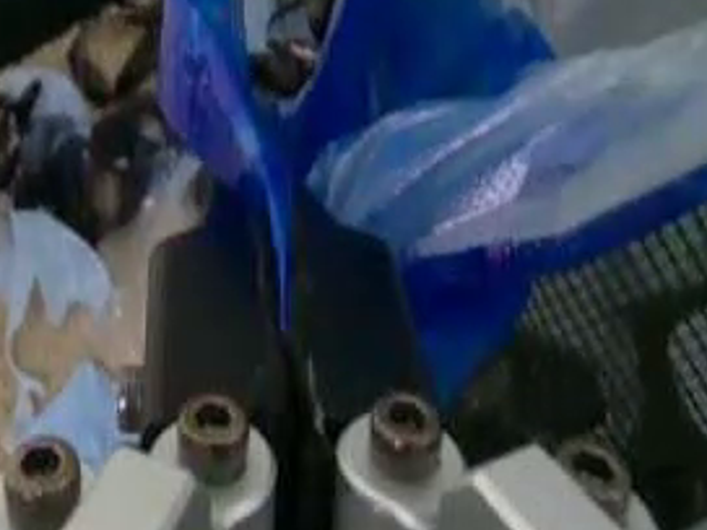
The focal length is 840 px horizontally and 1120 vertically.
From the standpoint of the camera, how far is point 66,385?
1.177 ft

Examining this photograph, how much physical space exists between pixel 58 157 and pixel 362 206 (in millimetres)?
319

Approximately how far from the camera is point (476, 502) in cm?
7.5

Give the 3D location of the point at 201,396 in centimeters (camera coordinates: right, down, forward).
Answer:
(-1.6, 1.1, 8.9)

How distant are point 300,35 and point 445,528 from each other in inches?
15.59

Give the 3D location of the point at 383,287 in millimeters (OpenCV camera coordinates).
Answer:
(3, 2, 107)

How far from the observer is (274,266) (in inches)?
4.29

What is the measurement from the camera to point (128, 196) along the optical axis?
409 mm

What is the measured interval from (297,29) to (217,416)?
390 mm

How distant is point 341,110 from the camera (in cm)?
12.9

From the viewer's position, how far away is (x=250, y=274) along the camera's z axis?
107mm

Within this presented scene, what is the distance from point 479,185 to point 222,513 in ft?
0.19

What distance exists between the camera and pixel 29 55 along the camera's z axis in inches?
18.63

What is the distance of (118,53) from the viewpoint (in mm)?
470

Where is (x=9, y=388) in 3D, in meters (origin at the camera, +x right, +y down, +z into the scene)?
(-0.155, 0.043, 0.363)

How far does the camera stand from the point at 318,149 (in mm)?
127
